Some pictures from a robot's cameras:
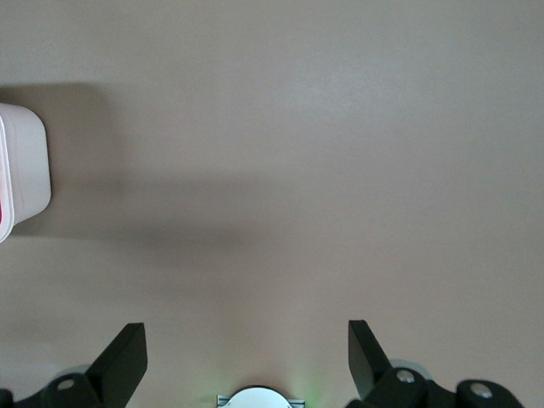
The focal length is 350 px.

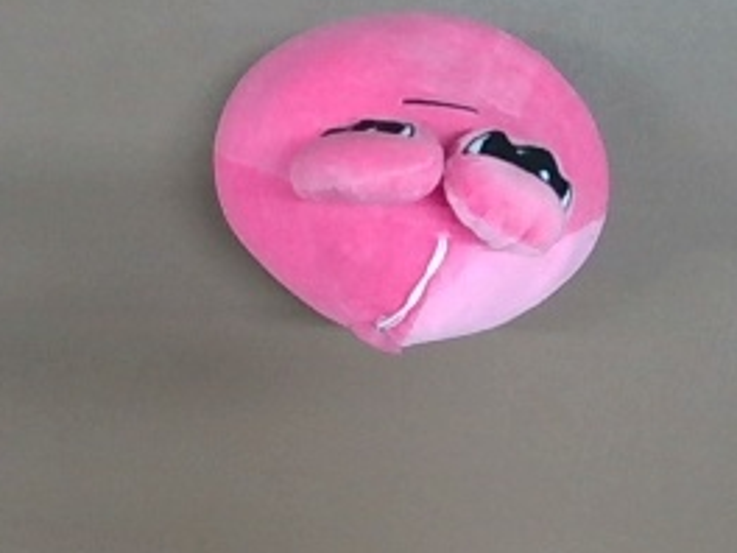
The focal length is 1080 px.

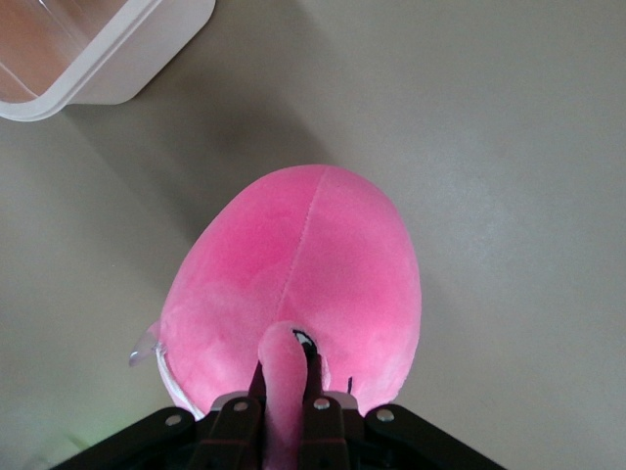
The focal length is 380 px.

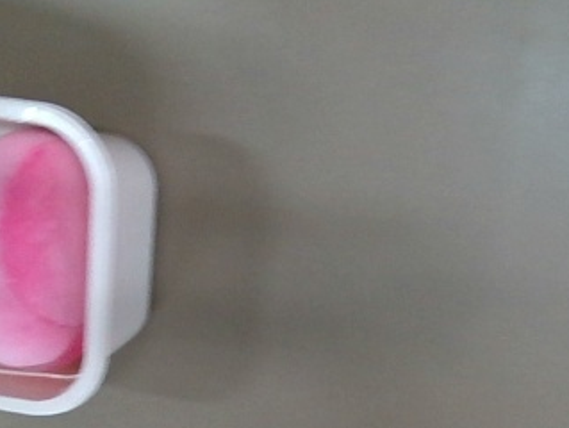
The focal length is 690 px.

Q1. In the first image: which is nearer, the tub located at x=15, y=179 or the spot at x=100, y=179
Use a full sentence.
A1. Out of the tub located at x=15, y=179 and the spot at x=100, y=179, closest to the camera is the tub located at x=15, y=179.

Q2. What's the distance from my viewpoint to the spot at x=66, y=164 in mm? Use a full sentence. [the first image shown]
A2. The spot at x=66, y=164 appears at a camera distance of 627 millimeters.

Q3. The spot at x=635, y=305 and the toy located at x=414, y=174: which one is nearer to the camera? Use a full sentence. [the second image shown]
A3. Of the two, the spot at x=635, y=305 and the toy located at x=414, y=174, the one nearest the camera is the toy located at x=414, y=174.

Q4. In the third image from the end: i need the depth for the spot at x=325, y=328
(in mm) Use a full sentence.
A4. The spot at x=325, y=328 has a depth from the camera of 621 millimeters.

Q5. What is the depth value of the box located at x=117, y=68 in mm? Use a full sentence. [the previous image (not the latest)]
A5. The range from the camera to the box located at x=117, y=68 is 335 millimeters.

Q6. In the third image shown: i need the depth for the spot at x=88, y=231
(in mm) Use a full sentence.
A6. The spot at x=88, y=231 lies at roughly 485 millimeters from the camera.

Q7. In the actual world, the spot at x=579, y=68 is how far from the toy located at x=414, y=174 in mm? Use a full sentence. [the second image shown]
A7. Between the spot at x=579, y=68 and the toy located at x=414, y=174, the distance is 206 millimeters.

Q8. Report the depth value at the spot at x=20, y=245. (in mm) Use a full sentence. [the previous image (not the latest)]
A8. The range from the camera to the spot at x=20, y=245 is 504 millimeters.

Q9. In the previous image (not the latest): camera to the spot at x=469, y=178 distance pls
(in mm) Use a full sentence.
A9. The spot at x=469, y=178 appears at a camera distance of 410 millimeters.

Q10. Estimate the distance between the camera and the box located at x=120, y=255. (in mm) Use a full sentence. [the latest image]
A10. In camera coordinates, the box located at x=120, y=255 has a depth of 559 millimeters.

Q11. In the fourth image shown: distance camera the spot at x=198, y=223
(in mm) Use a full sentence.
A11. From where the picture was taken, the spot at x=198, y=223 is about 649 millimeters away.

